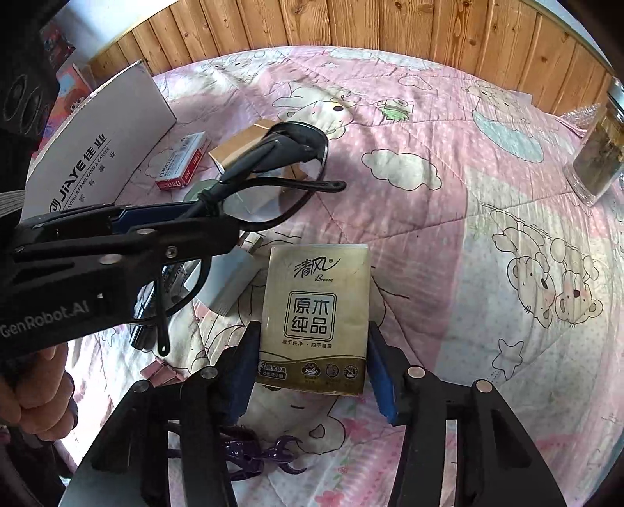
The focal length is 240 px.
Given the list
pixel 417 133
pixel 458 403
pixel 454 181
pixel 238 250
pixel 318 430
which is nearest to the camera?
pixel 458 403

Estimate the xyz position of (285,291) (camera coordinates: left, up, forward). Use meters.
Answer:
(0.013, -0.013, 0.116)

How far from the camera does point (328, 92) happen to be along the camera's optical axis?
9.19 inches

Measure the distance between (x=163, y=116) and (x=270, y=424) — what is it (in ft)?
1.201

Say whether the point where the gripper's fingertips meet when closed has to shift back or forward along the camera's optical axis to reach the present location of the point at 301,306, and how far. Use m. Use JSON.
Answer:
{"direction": "back", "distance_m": 0.018}

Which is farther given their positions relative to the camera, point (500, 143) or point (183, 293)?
point (500, 143)

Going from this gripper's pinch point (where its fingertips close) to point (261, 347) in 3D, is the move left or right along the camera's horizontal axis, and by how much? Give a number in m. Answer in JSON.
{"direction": "left", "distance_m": 0.024}

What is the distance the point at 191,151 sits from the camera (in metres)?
0.199

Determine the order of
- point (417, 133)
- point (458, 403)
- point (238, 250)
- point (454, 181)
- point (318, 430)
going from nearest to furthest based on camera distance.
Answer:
1. point (458, 403)
2. point (318, 430)
3. point (238, 250)
4. point (454, 181)
5. point (417, 133)

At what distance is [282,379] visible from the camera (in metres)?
0.099

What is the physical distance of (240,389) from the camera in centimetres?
7.5

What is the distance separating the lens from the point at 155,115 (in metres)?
0.222

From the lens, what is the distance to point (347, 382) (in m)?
0.095

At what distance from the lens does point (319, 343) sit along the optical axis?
10.3 cm

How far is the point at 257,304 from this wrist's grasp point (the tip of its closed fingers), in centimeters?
4.2

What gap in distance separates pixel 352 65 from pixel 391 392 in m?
0.396

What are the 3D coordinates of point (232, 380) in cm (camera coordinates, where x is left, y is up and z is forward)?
(2.8, -4.1, 7.4)

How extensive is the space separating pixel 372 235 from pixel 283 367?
0.332 ft

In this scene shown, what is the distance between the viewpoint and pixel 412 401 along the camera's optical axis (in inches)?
2.53

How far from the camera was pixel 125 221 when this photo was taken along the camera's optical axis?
0.099 m

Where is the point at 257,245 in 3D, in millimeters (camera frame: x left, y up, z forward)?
(38, 14, 164)

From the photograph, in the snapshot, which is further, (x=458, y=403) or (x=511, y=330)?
(x=511, y=330)

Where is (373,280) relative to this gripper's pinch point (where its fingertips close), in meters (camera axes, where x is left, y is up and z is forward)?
(-0.037, 0.026, 0.015)

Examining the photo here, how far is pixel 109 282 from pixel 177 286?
11.7cm

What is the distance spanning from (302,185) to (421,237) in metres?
0.092

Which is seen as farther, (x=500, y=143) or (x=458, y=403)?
(x=500, y=143)

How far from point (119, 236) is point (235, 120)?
232mm
